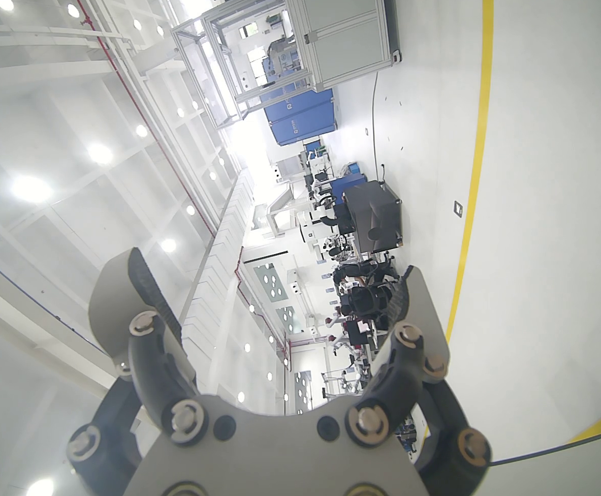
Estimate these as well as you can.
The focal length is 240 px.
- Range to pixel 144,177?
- ~4.6 m
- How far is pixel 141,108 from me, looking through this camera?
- ~4.7 m
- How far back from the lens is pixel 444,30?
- ~1.4 m
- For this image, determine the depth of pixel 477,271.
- ~1.7 m
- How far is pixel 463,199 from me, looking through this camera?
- ~1.7 m
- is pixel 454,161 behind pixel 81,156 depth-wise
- no
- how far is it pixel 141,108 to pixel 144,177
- ~1.5 m
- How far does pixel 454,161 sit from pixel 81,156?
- ~4.8 m
